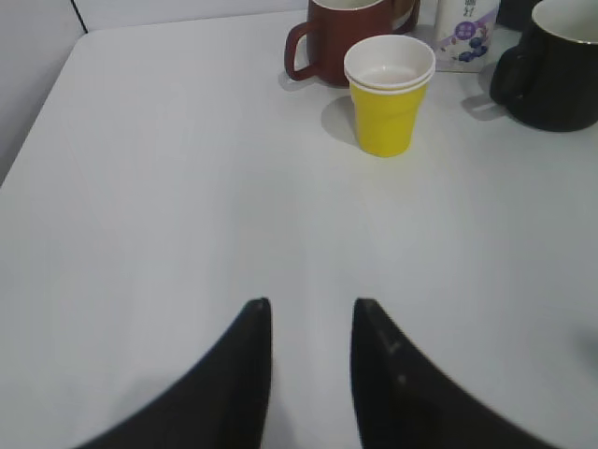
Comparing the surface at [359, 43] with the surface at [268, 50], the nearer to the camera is the surface at [359, 43].
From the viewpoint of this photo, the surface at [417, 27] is 55.2 centimeters away.
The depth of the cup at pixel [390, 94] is 34.9 centimeters.
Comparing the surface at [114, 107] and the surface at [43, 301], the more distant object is the surface at [114, 107].
